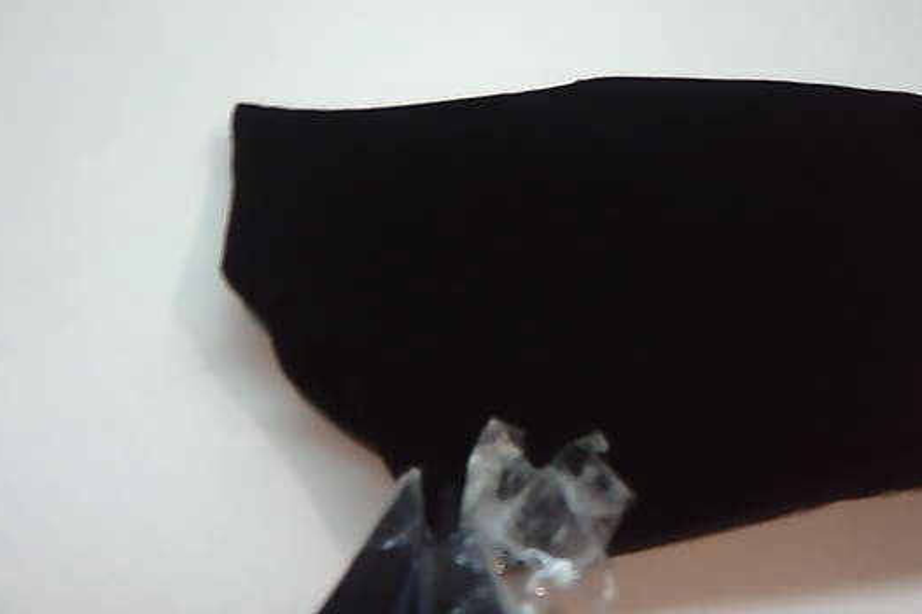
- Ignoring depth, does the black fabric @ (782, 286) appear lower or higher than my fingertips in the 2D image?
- higher
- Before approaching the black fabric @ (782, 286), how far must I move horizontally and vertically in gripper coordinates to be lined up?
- right by 5.0 inches, down by 4.8 inches
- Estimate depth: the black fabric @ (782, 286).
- 13.6 inches
